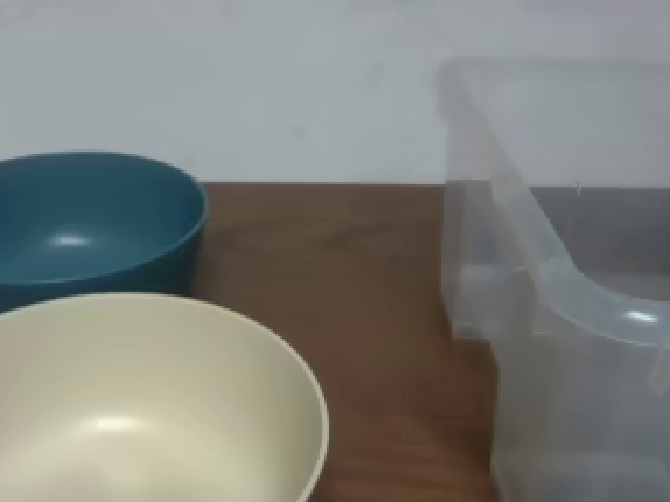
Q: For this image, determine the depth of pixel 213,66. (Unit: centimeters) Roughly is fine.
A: 56 cm
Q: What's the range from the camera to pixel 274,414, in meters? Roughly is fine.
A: 0.29 m
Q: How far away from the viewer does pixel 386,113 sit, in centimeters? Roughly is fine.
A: 58 cm
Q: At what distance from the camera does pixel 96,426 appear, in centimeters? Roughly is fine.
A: 32 cm
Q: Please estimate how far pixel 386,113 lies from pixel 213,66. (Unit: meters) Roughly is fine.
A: 0.13 m
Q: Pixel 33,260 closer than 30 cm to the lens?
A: no
